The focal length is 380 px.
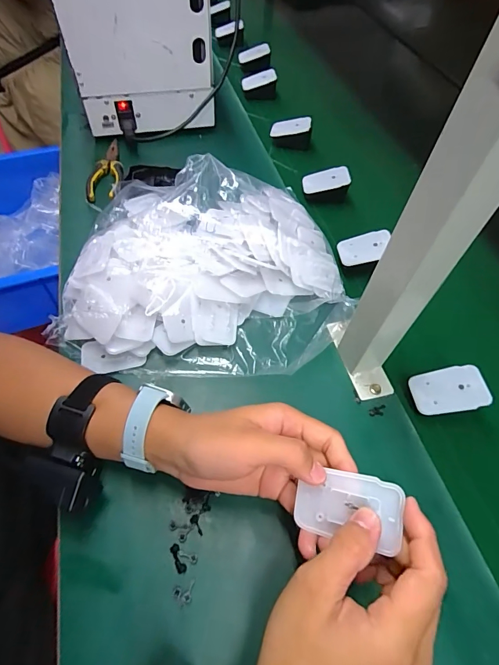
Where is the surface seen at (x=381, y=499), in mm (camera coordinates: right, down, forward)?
(86, 109, 259)

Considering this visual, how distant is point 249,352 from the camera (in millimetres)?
430

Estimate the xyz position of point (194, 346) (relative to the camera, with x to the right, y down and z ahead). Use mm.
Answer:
(-63, 15, 428)

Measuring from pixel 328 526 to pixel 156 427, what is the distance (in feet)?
0.468

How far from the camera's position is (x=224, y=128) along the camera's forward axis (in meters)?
0.678

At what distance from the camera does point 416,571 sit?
22.2cm

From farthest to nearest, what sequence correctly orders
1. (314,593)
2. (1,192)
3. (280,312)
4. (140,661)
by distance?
(1,192) > (280,312) > (140,661) > (314,593)

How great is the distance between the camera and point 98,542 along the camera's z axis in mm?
331

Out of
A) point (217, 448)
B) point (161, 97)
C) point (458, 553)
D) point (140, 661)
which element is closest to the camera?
point (217, 448)

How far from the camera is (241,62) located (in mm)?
820

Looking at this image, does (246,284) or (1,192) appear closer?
(246,284)

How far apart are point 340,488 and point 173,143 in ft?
2.015

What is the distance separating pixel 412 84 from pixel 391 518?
196.2cm

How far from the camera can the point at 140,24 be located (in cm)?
51.8

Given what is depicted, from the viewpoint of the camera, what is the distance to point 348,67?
1773 mm

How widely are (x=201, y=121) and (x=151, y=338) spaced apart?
43.9 cm

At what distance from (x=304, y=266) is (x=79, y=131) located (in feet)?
1.662

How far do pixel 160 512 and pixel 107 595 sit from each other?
0.069 metres

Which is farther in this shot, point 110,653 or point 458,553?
point 458,553

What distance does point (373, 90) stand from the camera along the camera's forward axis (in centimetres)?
175.4

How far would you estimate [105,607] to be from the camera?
305 millimetres

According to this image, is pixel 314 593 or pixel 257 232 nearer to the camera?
pixel 314 593

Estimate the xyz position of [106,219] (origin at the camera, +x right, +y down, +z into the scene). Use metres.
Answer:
(-0.193, -0.153, 0.498)
